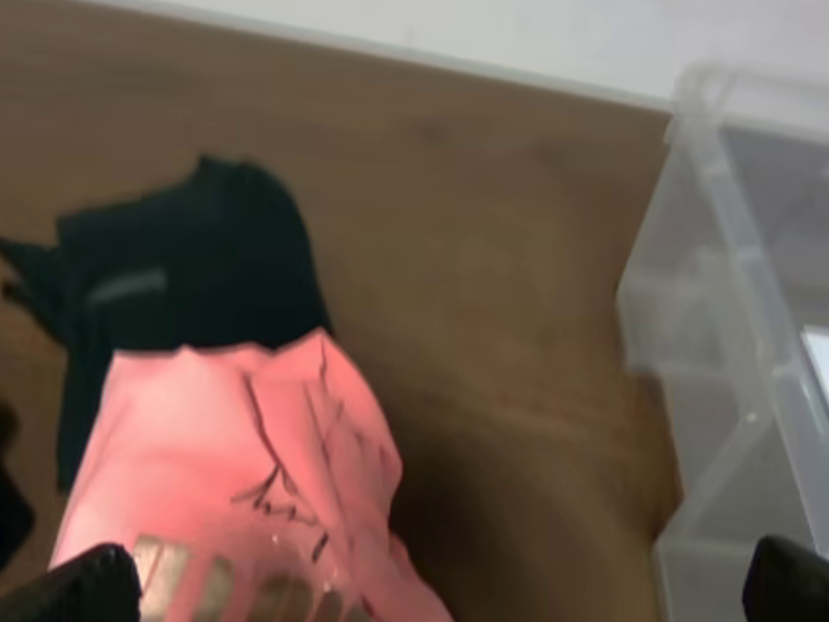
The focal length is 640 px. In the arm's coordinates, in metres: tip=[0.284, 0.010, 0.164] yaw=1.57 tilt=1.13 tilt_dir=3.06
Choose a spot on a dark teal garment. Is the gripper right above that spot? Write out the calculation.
Dark teal garment: pixel (177, 267)
Spot straight below the gripper: below the image
Gap right in the image ≈ -0.102 m
Gap up in the image ≈ 0.193 m
Image right, in the arm's axes = (cos(yaw), sin(yaw)) = (cos(1.57), sin(1.57)) = (0.001, 1.000)
Image up, in the arm's axes = (-sin(yaw), cos(yaw)) = (-1.000, 0.001)
Move = gap right * image right + gap up * image up = -0.102 * (0.001, 1.000) + 0.193 * (-1.000, 0.001) = (-0.193, -0.102) m
New position = tip + move = (0.284, 0.010) + (-0.193, -0.102) = (0.091, -0.092) m
Distance to move = sqrt((-0.193)^2 + (-0.102)^2) = 0.218 m
Lined up (within 0.02 m)? 0.218 >= 0.02, so no
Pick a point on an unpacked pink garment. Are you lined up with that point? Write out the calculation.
Unpacked pink garment: pixel (238, 481)
Spot straight below the gripper: below the image
Gap right in the image ≈ -0.047 m
Gap up in the image ≈ 0.069 m
Image right, in the arm's axes = (cos(yaw), sin(yaw)) = (cos(1.57), sin(1.57)) = (0.001, 1.000)
Image up, in the arm's axes = (-sin(yaw), cos(yaw)) = (-1.000, 0.001)
Move = gap right * image right + gap up * image up = -0.047 * (0.001, 1.000) + 0.069 * (-1.000, 0.001) = (-0.069, -0.047) m
New position = tip + move = (0.284, 0.010) + (-0.069, -0.047) = (0.215, -0.037) m
Distance to move = sqrt((-0.069)^2 + (-0.047)^2) = 0.083 m
Lined up (within 0.02 m)? 0.083 >= 0.02, so no
